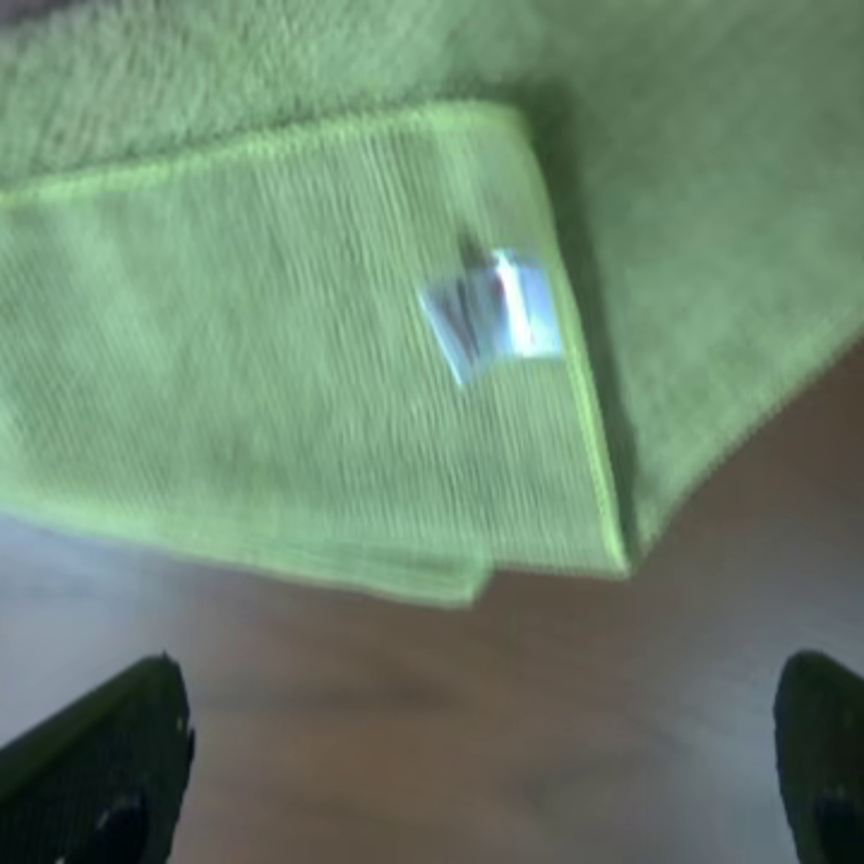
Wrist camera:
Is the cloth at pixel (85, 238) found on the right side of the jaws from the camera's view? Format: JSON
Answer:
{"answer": false}
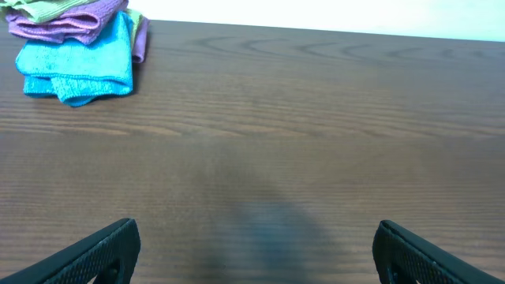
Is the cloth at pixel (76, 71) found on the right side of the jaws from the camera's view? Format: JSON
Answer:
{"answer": false}
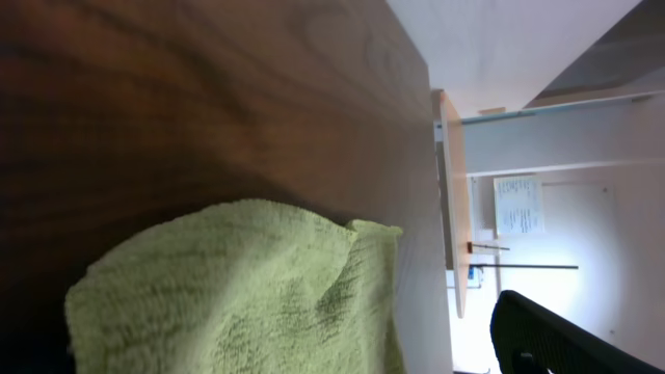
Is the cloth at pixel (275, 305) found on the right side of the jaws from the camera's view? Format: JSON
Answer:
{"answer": false}
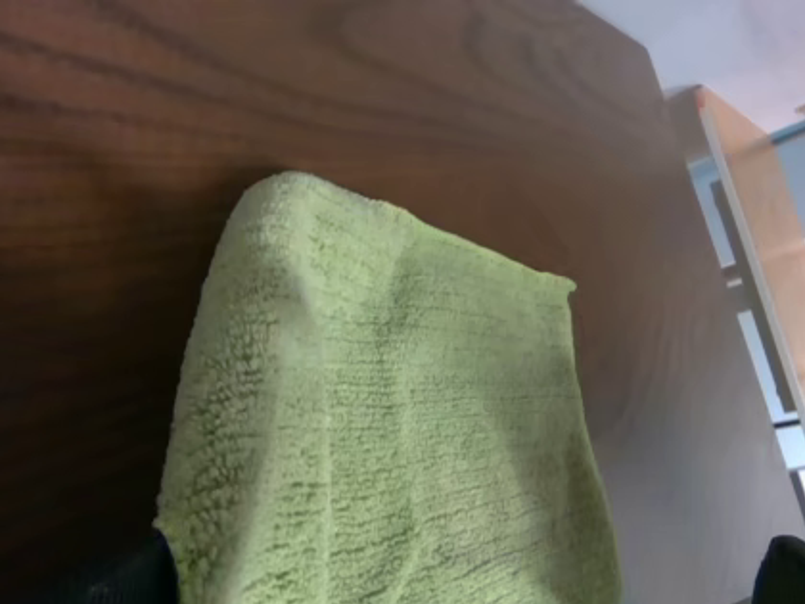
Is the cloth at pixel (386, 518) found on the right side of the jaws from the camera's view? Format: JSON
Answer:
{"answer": false}
